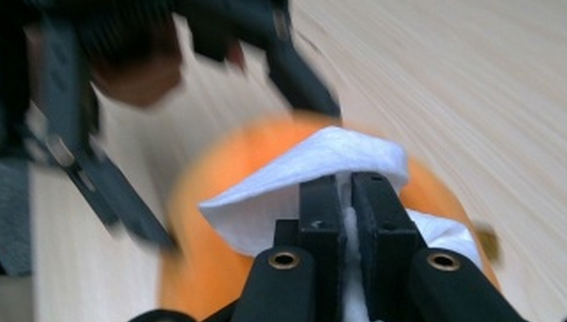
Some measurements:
Prompt: Which of pixel (152, 94) or the toy @ (219, 250) is the shorter distance from the camera? Tell me briefly.
Response: Going with the toy @ (219, 250).

Prompt: Estimate how far the wipe @ (325, 156) lies from pixel (94, 275) in the physical scene. Answer in a sentence.
Response: I get 7.2 inches.

Prompt: Which of the two, the wipe @ (325, 156) or pixel (555, 312), is further from the camera? Answer in a sentence.
Response: My answer is pixel (555, 312).

